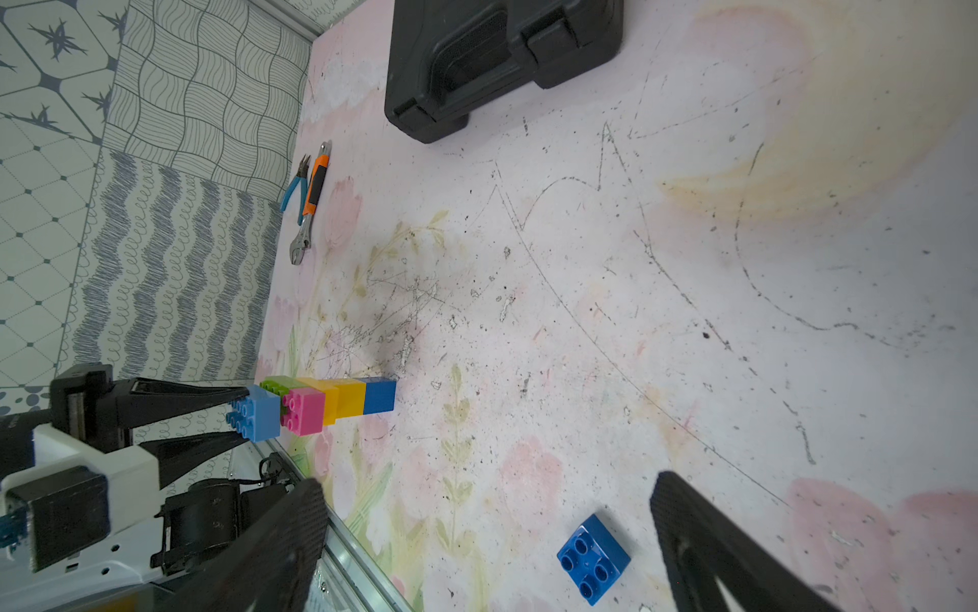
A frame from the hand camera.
Along where the gripper points, the separation between its tips and the pink block at (317,405) is 16.7 cm.
The along-axis distance from the fingertips to the lime green brick at (274,383) works out to 19.0 cm.
Measured sideways from the fingers, the position of the lime green brick at (274,383) is 20.0 cm left.
Seen from the wrist camera, the pink block at (317,405) is offset from the fingertips by 15.0 cm left.
